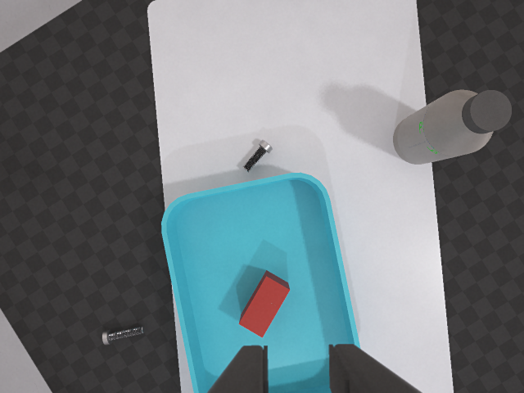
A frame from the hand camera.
Measured along the approach axis, the fingertips are short of the bolt at [258, 155] by 292 mm.
In the left-right direction, the block is displaced from the claw by 11 mm left.
Compared with the fingertips, the bolt at [258, 155] sits off to the side by 18 mm left.
